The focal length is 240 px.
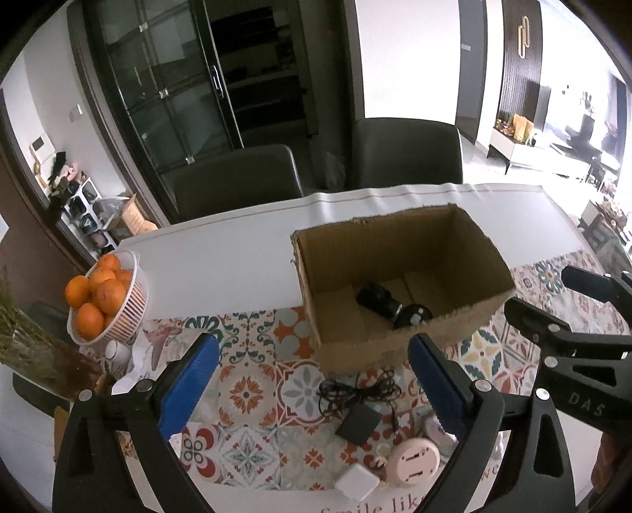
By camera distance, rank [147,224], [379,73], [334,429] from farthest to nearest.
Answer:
[147,224], [379,73], [334,429]

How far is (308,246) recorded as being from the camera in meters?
0.30

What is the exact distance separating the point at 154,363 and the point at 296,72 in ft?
10.09

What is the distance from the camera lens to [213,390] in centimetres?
32.3

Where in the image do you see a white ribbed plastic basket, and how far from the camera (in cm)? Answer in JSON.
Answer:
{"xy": [130, 312], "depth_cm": 37.9}

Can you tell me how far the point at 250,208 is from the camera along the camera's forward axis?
58.4 centimetres

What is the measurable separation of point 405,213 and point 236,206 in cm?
47.9

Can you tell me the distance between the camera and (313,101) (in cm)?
125.0

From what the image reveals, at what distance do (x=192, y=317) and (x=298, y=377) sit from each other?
23.1 centimetres

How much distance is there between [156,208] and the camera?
1.51m

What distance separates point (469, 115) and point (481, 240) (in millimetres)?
3569

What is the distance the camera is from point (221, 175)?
0.58m

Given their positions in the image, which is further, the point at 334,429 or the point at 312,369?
the point at 312,369

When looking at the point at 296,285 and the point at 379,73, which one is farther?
the point at 379,73

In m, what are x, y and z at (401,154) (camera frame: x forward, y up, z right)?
(0.667, 0.356, 0.275)

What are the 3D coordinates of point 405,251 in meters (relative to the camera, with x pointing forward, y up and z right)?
(0.340, 0.025, 0.136)

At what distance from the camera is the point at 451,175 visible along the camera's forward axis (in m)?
0.68

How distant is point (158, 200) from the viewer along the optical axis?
1511 mm
